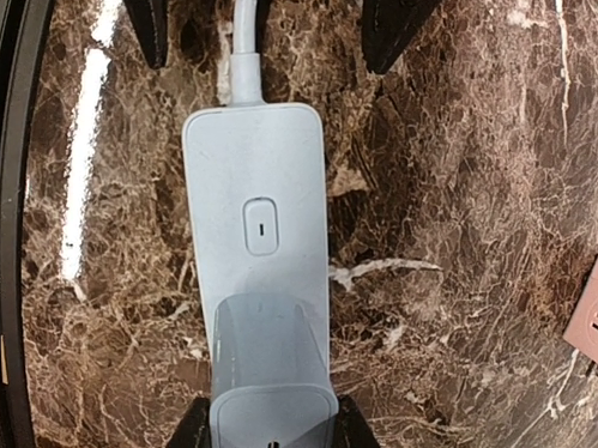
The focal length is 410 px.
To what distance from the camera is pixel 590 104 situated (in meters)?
0.181

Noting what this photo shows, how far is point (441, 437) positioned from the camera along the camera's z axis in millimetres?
222

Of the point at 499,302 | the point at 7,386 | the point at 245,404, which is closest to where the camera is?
the point at 245,404

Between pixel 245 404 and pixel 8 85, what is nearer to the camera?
pixel 245 404

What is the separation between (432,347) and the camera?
0.644ft

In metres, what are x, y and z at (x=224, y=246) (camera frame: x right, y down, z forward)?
(-0.023, 0.007, 0.128)

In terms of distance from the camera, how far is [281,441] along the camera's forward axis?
73 millimetres

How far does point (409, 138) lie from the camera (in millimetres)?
162

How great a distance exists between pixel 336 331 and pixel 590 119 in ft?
0.584

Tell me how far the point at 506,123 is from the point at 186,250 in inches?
5.98

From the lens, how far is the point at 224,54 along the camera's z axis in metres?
0.137

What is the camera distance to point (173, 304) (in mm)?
159

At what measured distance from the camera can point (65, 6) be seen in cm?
11.8

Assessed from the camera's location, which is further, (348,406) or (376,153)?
(376,153)

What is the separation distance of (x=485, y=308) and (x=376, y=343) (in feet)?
0.207

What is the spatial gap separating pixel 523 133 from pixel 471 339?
4.27 inches

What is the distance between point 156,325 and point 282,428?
0.319 feet

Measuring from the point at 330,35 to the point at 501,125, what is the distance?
90mm

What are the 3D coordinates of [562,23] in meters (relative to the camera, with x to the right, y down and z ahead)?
(0.138, -0.100, 0.164)

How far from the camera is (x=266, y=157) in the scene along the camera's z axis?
12.4cm

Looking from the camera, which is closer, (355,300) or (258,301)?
(258,301)

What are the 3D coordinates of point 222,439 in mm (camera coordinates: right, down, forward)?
(-16, 46, 79)

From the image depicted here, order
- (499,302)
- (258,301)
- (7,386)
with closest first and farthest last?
(258,301) < (7,386) < (499,302)
